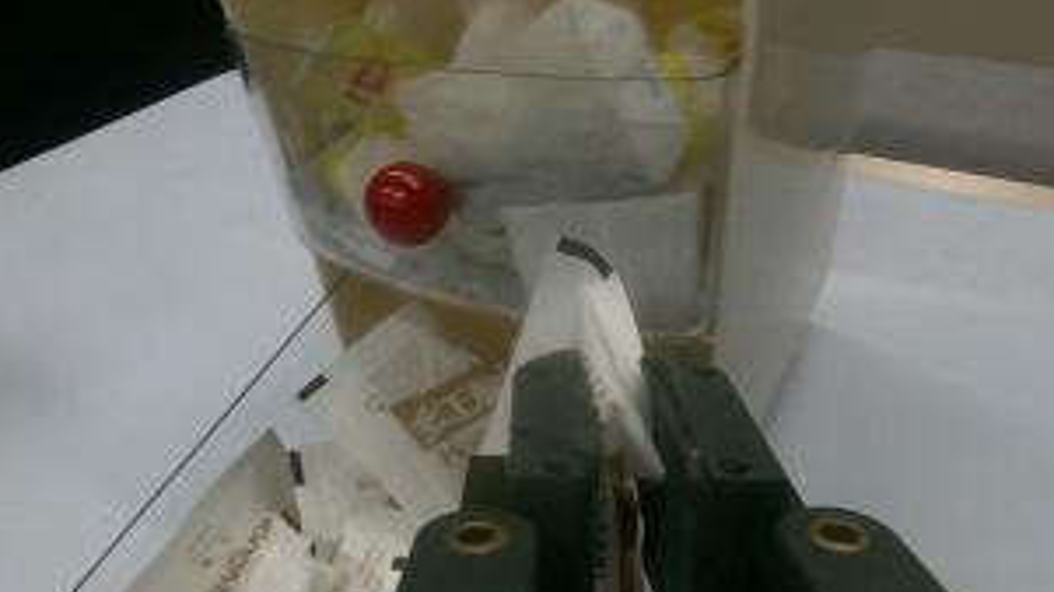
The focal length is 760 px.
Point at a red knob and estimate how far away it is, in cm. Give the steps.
Pixel: (404, 204)
Endpoints: (368, 185), (443, 222)
Span in the image = √((443 − 368)² + (222 − 185)²) = 84 px
Real span ≈ 1.7 cm
Depth = focal length × real span ÷ span in the image = 760 × 1.7 ÷ 84 = 15.4 cm
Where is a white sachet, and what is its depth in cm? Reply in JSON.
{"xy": [583, 303], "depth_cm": 11.6}
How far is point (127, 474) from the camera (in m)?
0.29
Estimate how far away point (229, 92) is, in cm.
59.5
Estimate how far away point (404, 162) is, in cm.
15.5
